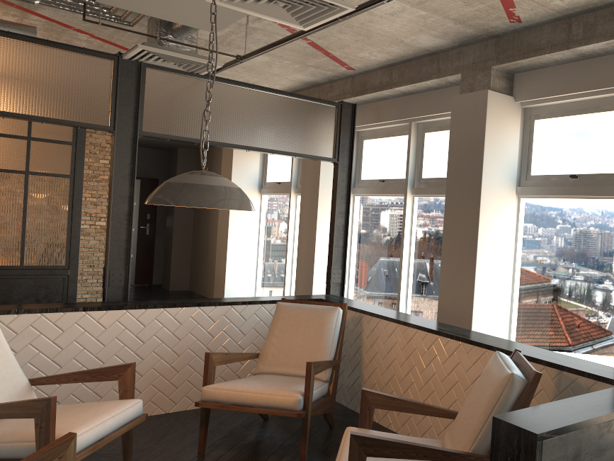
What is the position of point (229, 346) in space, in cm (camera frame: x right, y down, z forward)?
(-57, 93, 513)

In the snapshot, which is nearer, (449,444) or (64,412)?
(449,444)

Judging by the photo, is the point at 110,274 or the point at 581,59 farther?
the point at 110,274

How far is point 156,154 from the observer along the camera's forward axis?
42.6 ft

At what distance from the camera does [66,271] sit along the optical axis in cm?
636

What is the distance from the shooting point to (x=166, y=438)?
4.41 m

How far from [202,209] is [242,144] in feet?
20.0

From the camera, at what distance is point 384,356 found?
4.52 metres

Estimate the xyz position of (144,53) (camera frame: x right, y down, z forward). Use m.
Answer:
(-1.18, -1.37, 5.19)

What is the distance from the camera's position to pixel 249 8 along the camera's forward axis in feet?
12.1

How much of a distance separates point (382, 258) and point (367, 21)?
2844 millimetres

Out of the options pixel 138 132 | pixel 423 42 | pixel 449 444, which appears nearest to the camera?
pixel 449 444

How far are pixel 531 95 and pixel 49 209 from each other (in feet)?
14.6

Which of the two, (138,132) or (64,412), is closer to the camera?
(64,412)

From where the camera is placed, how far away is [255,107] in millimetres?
5930

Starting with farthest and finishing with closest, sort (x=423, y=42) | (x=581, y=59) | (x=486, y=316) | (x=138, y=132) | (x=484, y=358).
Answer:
(x=138, y=132) → (x=423, y=42) → (x=486, y=316) → (x=581, y=59) → (x=484, y=358)

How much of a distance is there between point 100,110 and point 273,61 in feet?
5.92

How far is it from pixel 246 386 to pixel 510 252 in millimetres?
2316

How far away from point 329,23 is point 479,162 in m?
1.64

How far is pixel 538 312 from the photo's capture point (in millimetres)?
4592

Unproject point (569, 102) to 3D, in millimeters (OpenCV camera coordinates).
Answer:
(2033, -1042, 4373)

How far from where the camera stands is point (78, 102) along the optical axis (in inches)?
211

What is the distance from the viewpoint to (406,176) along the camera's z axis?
20.5 feet
